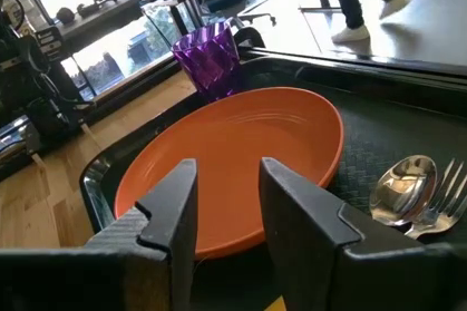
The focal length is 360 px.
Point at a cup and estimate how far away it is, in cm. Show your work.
Location: (204, 50)
Endpoints: (187, 75), (236, 51)
Size in the image = √((236 - 187)² + (75 - 51)²) = 55 px
Physical size ≈ 7.9 cm
Depth = focal length · physical size / size in the image = 360 · 7.9 / 55 = 51.7 cm
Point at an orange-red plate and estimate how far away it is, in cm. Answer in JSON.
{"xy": [278, 123], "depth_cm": 42.9}
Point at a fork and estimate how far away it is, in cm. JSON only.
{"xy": [439, 216], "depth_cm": 25.4}
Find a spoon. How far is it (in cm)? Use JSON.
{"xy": [402, 193], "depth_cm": 26.5}
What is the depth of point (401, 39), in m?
2.260
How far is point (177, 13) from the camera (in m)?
2.265
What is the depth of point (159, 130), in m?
0.570
